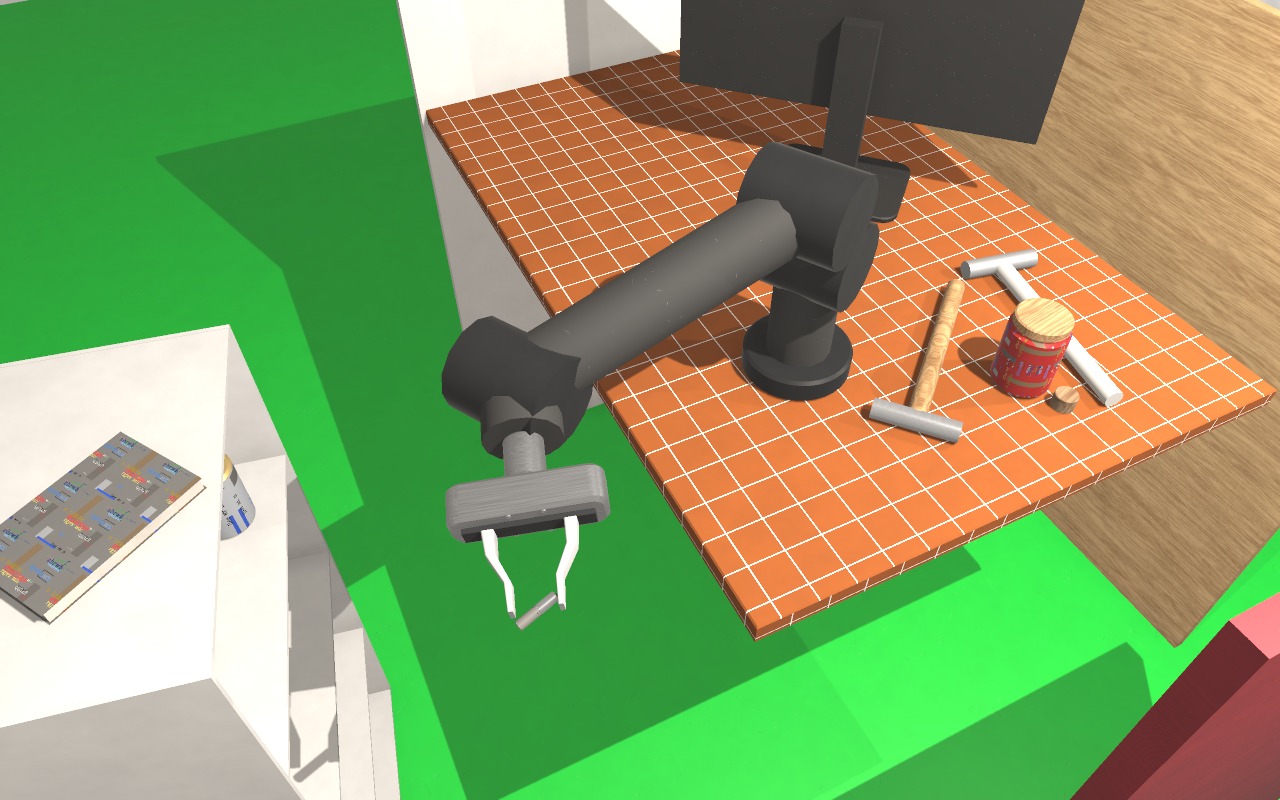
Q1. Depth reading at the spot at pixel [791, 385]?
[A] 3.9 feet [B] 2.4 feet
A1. A

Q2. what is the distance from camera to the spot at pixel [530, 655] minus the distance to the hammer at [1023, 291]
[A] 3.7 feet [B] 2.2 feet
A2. B

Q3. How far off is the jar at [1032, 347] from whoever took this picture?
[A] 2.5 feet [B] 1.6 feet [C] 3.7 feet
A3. C

